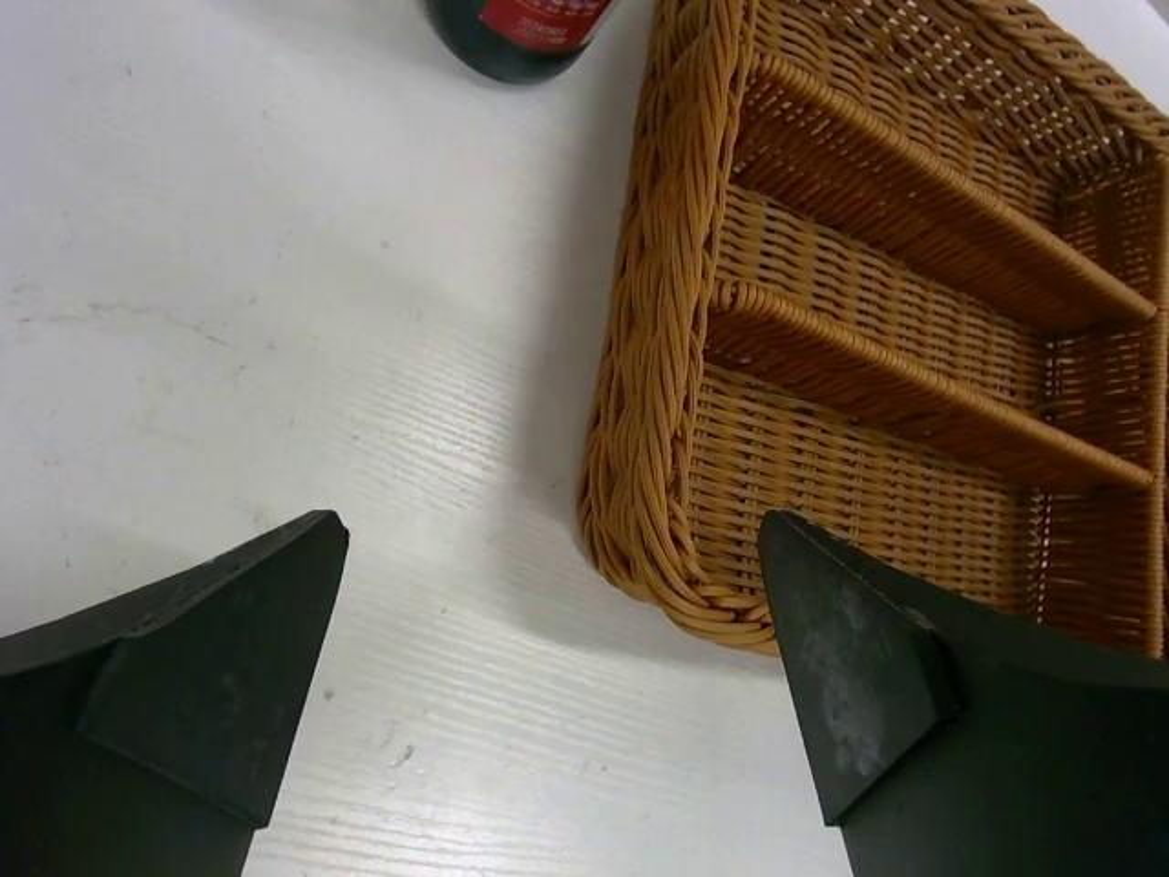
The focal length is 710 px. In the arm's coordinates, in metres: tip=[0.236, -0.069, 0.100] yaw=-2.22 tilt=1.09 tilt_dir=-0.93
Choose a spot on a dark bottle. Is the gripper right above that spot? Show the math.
Dark bottle: at (517, 41)
Spot straight below the gripper: (421, 536)
Gap right in the image ≈ 0.019 m
Gap up in the image ≈ 0.162 m
Image right, in the arm's axes = (cos(yaw), sin(yaw)) = (cos(-2.22), sin(-2.22)) = (-0.605, -0.797)
Image up, in the arm's axes = (-sin(yaw), cos(yaw)) = (0.797, -0.605)
Move = gap right × image right + gap up × image up = 0.019 × (-0.605, -0.797) + 0.162 × (0.797, -0.605) = (0.118, -0.113) m
New position = tip + move = (0.236, -0.069) + (0.118, -0.113) = (0.354, -0.182) m
Length of the move = √(0.118² + (-0.113)²) = 0.163 m
Lined up (within 0.02 m)? 0.163 ≥ 0.02, so no
